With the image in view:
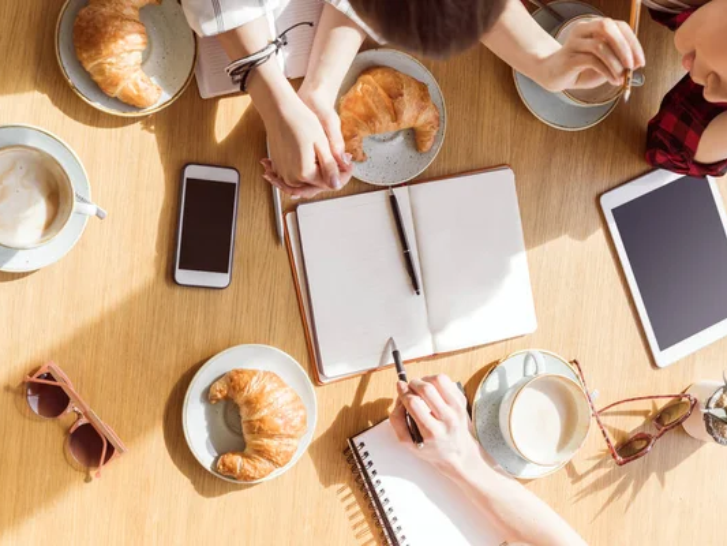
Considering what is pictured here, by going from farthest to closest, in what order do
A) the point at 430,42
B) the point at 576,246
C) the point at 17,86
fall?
the point at 576,246
the point at 17,86
the point at 430,42

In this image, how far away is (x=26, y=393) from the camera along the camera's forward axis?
1061 mm

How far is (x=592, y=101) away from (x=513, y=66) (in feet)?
0.50

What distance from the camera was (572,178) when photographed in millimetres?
1258

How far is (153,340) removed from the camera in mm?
1106

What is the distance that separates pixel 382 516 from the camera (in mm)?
1174

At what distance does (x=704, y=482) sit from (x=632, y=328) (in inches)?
12.8

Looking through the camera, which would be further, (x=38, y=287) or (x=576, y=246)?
(x=576, y=246)

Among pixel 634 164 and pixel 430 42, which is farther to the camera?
pixel 634 164

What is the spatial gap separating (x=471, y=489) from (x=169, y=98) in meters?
0.77

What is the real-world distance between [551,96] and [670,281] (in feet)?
1.27

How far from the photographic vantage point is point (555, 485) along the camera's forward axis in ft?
4.14

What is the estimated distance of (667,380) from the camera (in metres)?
1.31

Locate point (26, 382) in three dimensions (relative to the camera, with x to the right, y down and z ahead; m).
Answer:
(-0.50, 0.16, 1.06)

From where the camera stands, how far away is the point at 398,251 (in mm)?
1179

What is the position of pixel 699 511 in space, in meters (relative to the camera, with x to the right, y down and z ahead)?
(0.61, 0.43, 1.33)

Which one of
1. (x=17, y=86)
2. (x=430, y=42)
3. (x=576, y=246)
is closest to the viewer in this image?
(x=430, y=42)

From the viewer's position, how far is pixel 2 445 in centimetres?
106

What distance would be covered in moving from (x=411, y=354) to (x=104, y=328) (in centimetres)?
48

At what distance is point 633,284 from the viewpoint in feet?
4.18

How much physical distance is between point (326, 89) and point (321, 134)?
9 cm

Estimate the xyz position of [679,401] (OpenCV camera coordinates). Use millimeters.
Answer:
(554, 226, 1282)
